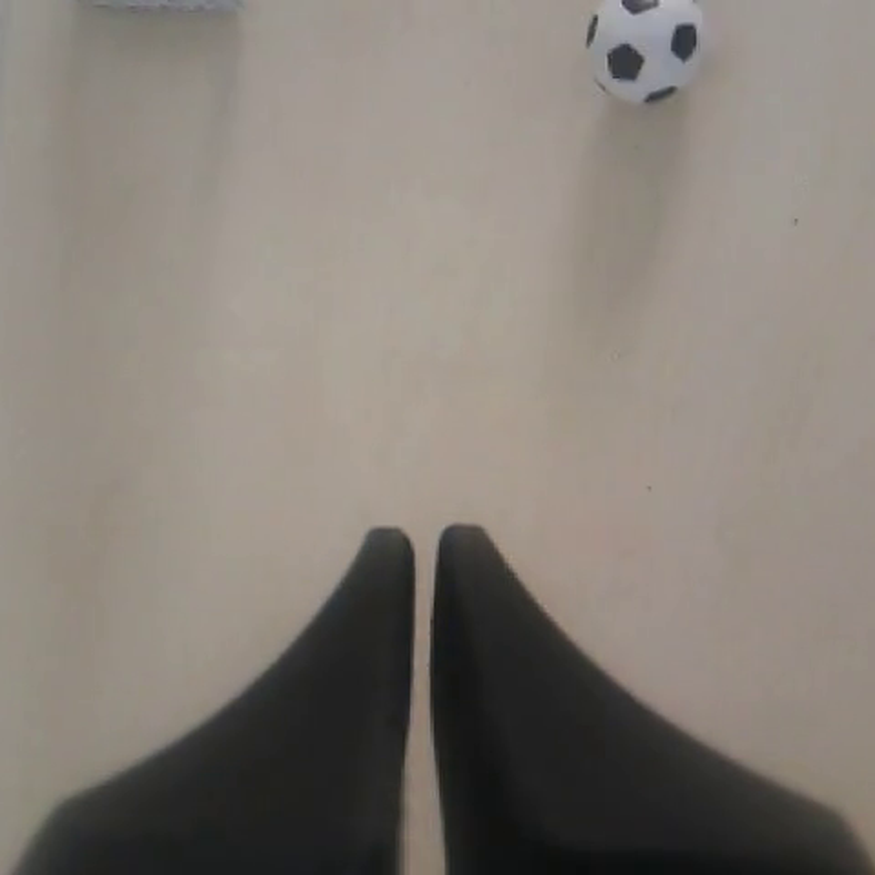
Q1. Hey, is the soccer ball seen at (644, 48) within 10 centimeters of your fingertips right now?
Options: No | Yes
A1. No

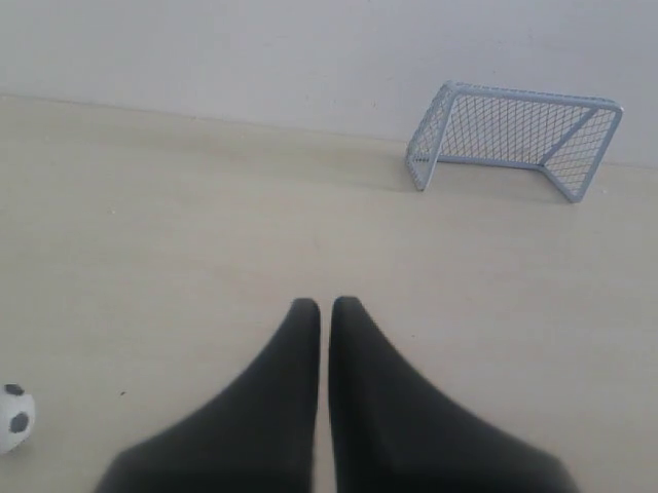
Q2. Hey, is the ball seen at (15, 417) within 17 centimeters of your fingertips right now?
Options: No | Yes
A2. No

